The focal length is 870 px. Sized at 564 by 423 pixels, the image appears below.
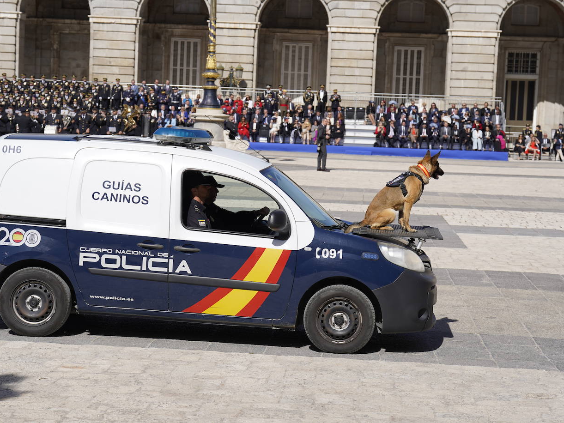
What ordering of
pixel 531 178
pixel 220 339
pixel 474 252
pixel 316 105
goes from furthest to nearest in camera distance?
pixel 316 105
pixel 531 178
pixel 474 252
pixel 220 339

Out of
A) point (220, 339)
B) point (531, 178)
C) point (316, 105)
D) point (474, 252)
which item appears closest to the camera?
point (220, 339)

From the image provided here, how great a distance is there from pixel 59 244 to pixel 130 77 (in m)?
37.8

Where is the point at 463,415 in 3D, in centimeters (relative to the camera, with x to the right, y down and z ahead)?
(121, 136, 582)

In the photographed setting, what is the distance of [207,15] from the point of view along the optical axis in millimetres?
47283

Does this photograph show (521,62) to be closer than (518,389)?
No

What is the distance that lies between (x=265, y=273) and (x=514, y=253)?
6.65 meters

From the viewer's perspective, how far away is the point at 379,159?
115ft

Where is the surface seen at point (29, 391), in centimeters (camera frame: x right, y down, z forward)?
(-174, 124, 599)

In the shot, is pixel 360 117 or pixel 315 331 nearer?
pixel 315 331

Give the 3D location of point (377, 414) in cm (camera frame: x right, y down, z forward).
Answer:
(63, 135, 576)

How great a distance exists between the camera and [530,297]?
9858mm

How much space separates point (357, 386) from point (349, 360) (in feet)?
2.46

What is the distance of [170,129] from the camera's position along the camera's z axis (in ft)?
25.5

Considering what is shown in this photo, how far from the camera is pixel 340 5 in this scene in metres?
43.1

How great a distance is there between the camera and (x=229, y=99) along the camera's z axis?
40139 millimetres

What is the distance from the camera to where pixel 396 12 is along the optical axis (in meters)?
46.5

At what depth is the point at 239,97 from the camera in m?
41.2

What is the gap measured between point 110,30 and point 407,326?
38893 millimetres

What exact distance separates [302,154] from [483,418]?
30.7 m

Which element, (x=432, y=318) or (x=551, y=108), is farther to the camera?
(x=551, y=108)

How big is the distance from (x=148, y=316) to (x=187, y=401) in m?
1.59

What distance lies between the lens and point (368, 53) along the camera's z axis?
1697 inches
